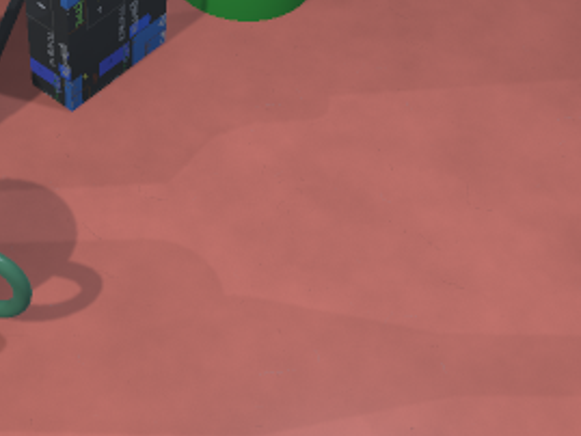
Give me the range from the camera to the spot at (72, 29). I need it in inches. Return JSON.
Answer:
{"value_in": 28.9}
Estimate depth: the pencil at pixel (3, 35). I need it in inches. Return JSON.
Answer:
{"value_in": 31.9}
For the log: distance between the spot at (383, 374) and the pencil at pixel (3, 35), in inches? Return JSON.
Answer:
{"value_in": 13.6}
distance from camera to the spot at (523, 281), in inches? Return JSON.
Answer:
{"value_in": 29.1}
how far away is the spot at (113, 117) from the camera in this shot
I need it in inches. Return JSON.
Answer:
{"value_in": 31.0}
